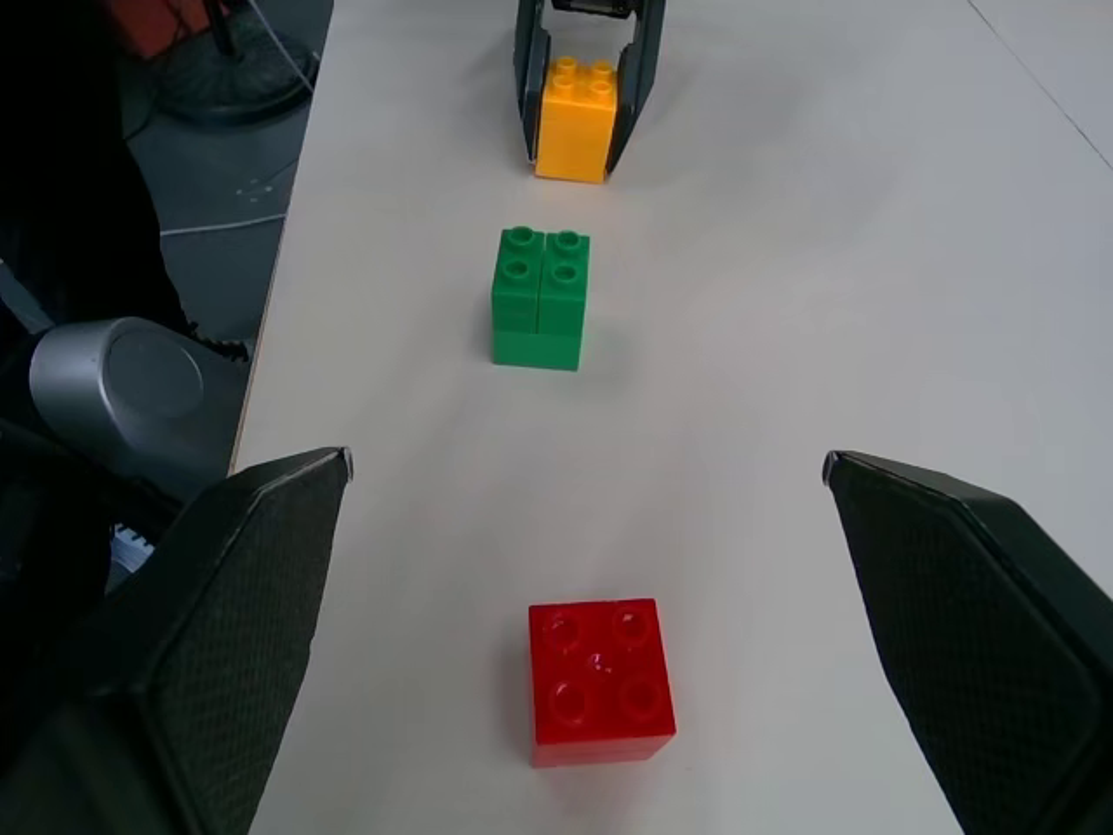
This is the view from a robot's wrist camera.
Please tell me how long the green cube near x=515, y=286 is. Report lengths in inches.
1.4 inches
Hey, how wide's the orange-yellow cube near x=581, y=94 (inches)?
1.1 inches
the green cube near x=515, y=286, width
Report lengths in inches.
0.6 inches
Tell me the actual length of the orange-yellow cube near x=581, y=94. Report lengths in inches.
1.8 inches
